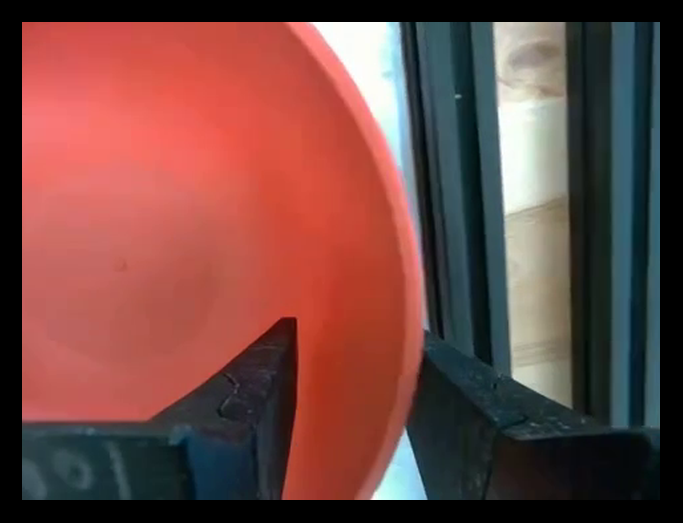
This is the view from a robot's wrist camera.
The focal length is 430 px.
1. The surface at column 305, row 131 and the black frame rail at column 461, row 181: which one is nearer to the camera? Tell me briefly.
That would be the surface at column 305, row 131.
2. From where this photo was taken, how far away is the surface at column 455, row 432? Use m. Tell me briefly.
The depth is 0.073 m.
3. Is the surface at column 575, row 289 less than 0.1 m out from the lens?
no
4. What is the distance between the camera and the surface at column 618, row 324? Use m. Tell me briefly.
Looks like 0.181 m.
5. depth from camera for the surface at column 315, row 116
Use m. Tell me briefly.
The surface at column 315, row 116 sits about 0.084 m away.
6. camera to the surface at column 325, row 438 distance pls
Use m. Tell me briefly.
0.100 m.
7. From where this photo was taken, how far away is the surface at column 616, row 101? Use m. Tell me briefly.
The camera is 0.161 m from the surface at column 616, row 101.
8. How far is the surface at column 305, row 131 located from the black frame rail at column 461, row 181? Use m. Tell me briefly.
About 0.084 m, straight-line.
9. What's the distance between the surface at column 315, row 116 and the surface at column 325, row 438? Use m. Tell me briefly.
Estimated: 0.072 m.
